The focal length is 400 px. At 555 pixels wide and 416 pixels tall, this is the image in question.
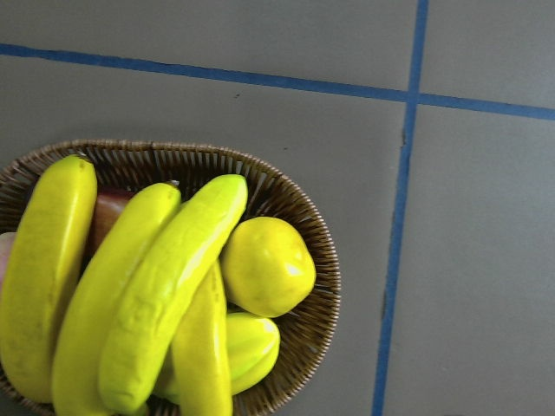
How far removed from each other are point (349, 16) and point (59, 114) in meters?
0.28

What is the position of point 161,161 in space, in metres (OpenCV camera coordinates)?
(-0.097, -0.037, 0.333)

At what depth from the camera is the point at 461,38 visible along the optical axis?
14.45 inches

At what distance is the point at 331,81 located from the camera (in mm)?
367

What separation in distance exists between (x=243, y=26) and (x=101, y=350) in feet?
0.95

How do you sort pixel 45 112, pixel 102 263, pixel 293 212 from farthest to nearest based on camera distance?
1. pixel 45 112
2. pixel 293 212
3. pixel 102 263

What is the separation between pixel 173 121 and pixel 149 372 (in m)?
0.22

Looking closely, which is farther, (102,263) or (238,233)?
(238,233)

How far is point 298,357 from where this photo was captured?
1.098ft

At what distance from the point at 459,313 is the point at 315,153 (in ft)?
0.65

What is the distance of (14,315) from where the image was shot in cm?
25.5

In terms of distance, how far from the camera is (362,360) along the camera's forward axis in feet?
1.20

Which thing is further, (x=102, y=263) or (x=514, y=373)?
(x=514, y=373)

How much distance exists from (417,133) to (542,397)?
0.27 metres

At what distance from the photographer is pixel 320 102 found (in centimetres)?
36.7

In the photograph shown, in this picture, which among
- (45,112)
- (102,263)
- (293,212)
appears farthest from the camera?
(45,112)

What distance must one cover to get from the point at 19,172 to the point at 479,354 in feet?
1.41

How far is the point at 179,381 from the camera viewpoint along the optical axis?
258 mm

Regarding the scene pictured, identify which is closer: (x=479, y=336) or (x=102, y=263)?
(x=102, y=263)

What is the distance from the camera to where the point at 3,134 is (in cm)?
36.6

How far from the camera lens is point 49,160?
1.068 ft

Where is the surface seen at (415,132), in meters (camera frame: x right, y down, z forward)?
(0.126, -0.068, 0.367)

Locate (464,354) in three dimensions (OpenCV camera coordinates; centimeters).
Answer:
(17.1, 13.6, 36.8)
